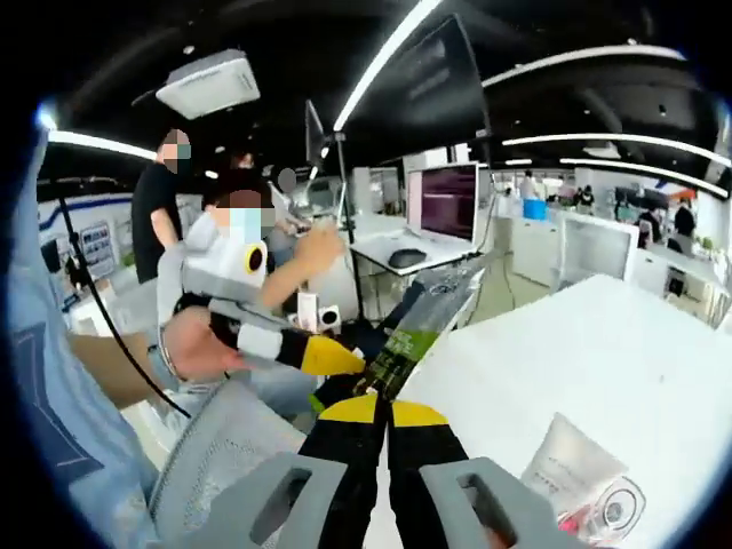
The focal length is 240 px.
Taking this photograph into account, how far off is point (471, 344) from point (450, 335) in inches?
2.17

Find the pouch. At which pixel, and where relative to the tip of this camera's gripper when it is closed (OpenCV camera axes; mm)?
(418, 326), offset (10, -32, 12)

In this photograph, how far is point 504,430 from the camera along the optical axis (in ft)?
0.837

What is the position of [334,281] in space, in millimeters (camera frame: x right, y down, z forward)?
(-338, -30, 1752)

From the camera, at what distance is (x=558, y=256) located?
1.027 metres

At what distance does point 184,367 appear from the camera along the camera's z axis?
0.160 meters

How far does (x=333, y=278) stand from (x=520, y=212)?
2.448 m

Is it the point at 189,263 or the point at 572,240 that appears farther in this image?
the point at 572,240

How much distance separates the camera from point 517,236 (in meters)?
2.653

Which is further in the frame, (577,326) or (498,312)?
(498,312)

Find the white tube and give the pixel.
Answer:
[572,463]

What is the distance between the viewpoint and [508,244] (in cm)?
323.1

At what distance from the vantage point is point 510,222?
2.753 metres

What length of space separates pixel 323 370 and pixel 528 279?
10.194ft

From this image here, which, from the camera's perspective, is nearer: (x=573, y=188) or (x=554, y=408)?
(x=554, y=408)

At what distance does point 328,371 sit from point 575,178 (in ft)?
19.427

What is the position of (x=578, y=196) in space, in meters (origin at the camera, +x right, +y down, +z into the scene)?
(4.236, -1.933, 3.640)

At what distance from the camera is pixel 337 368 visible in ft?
0.537

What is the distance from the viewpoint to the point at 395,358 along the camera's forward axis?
137mm
